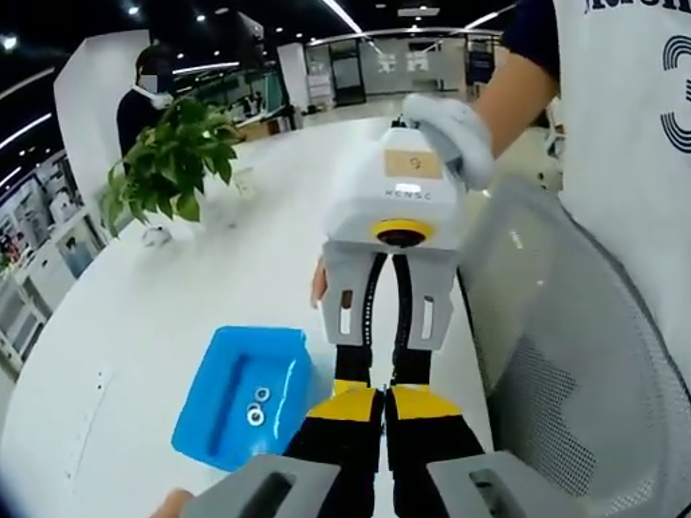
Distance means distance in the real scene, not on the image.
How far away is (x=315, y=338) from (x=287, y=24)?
5963 mm

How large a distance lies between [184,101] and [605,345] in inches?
33.02

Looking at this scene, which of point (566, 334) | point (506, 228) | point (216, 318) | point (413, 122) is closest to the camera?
point (413, 122)

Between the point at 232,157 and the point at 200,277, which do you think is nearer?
the point at 200,277

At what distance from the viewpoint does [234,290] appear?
464 mm

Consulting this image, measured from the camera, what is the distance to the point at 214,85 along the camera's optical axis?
4.997 m

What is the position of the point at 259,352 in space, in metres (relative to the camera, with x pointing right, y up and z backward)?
(-0.111, -0.117, -0.334)

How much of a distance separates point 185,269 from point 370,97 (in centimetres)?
599.4

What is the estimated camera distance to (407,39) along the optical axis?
14.609 ft

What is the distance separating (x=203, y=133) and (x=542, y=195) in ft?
2.113

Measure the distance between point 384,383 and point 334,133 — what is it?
4.272 feet

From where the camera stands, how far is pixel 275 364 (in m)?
0.327

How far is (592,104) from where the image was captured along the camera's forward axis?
14.4cm

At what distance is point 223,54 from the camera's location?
4.321 m

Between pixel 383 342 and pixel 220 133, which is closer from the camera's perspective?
pixel 383 342

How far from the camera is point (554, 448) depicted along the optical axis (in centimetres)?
17.0

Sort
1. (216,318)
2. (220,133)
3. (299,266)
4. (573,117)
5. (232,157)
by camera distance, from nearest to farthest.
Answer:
1. (573,117)
2. (216,318)
3. (299,266)
4. (220,133)
5. (232,157)

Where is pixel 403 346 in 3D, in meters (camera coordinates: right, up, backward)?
(0.034, -0.053, -0.161)

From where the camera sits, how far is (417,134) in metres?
0.125

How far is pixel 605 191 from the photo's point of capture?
0.531 feet

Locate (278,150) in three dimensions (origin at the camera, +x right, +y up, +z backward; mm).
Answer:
(-325, 504, -1237)

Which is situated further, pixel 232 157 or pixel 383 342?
pixel 232 157

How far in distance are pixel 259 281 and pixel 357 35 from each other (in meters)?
6.230
